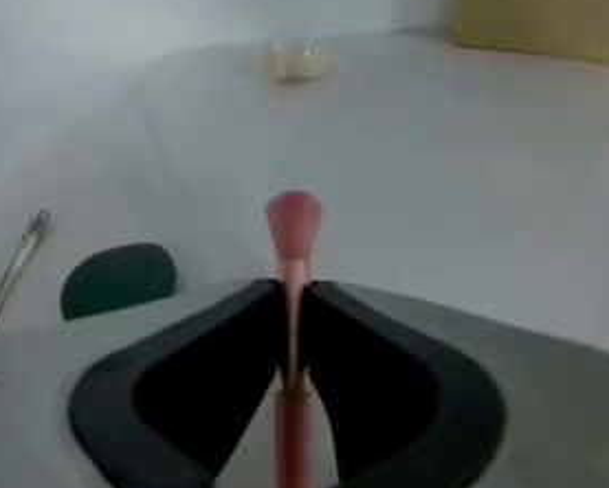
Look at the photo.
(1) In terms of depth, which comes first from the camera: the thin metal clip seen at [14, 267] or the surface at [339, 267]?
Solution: the surface at [339, 267]
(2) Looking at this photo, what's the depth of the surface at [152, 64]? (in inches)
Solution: 13.8 inches
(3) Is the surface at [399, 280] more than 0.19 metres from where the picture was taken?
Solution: no
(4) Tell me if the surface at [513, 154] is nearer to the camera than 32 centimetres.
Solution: yes
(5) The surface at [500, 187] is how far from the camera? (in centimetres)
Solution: 15.5 centimetres
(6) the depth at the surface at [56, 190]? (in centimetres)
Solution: 22.5 centimetres
